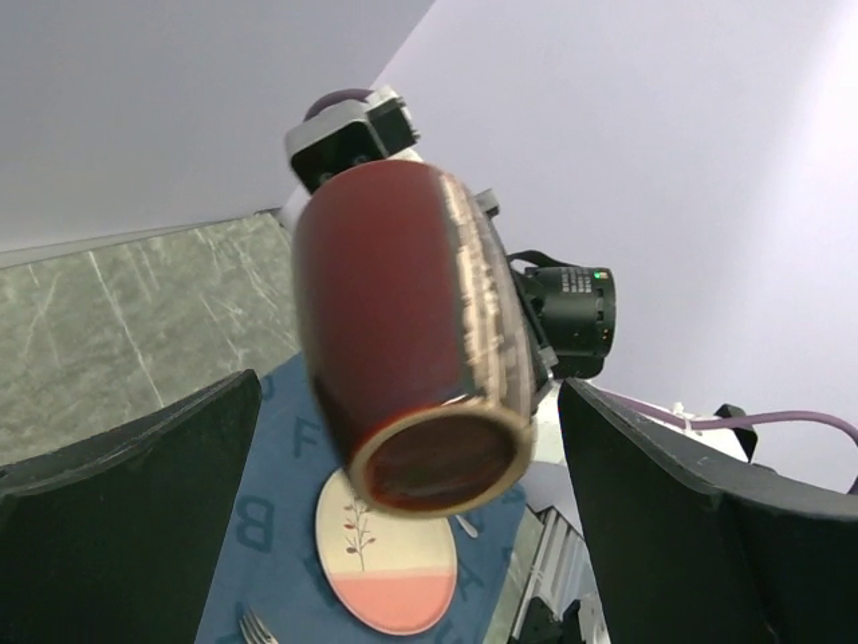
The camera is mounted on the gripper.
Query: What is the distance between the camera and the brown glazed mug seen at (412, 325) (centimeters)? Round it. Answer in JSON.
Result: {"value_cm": 12}
